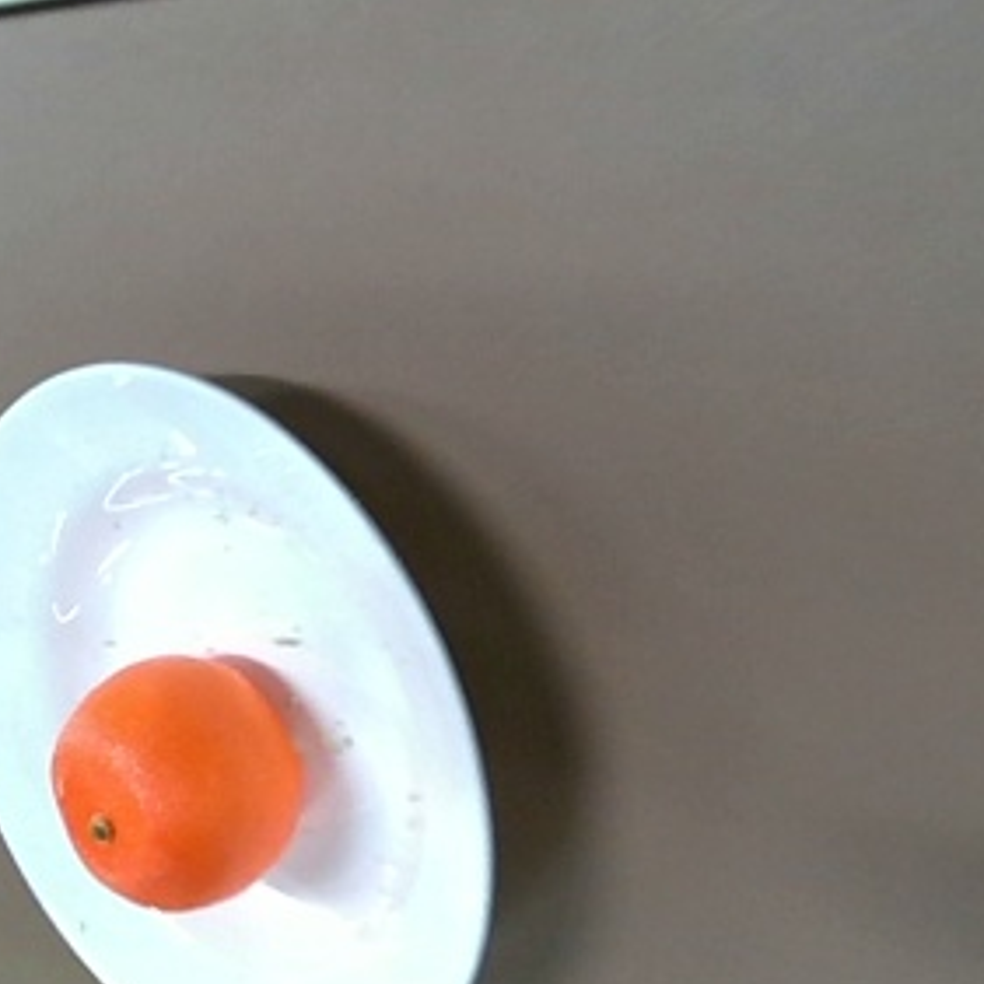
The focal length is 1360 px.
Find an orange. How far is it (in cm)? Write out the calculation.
Position in the image: (180, 782)
Edges: (74, 848), (305, 704)
Apparent size = sqrt((305 - 74)^2 + (848 - 704)^2) = 272 px
Actual size ≈ 7.8 cm
Depth = focal length * actual size / apparent size = 1360 * 7.8 / 272 = 39.0 cm
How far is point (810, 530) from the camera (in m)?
0.285
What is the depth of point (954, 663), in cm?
27.3
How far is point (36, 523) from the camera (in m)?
0.422
